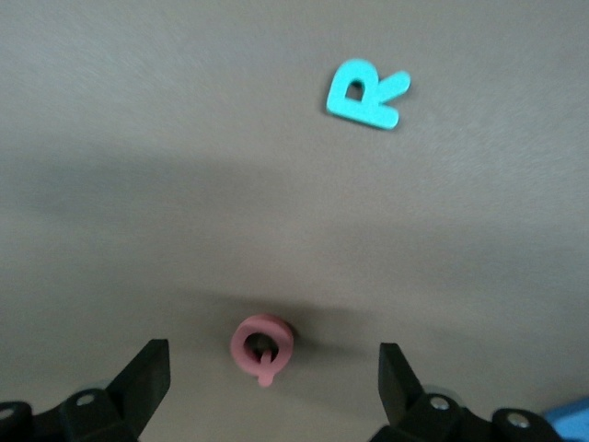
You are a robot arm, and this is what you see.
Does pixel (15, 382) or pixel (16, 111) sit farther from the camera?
Pixel (15, 382) is further.

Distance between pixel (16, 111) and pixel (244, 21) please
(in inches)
Just about 4.8 inches.

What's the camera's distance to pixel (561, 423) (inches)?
Maybe 7.4 inches.

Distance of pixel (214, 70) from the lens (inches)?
6.6 inches or so.

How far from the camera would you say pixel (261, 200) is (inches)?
7.0 inches.

